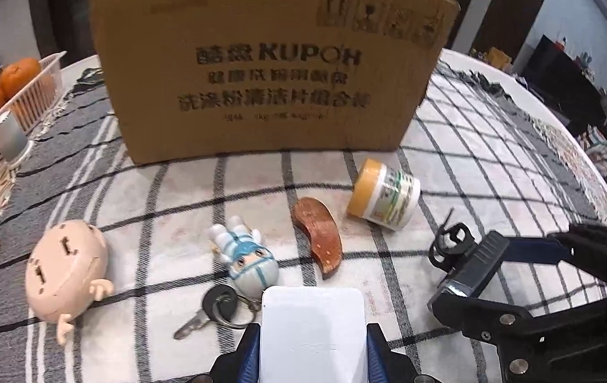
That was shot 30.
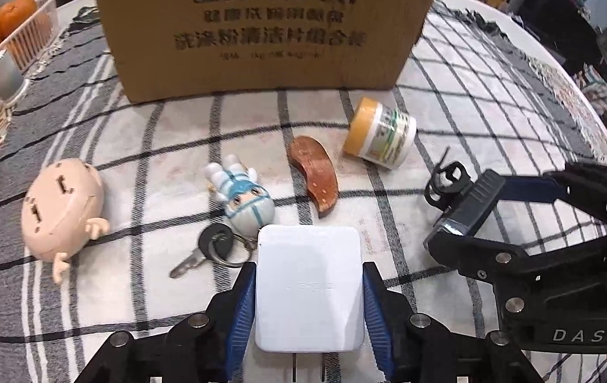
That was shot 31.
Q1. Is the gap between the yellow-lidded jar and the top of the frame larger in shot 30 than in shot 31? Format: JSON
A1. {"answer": "yes"}

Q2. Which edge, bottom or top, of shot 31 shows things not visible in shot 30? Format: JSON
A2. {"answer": "bottom"}

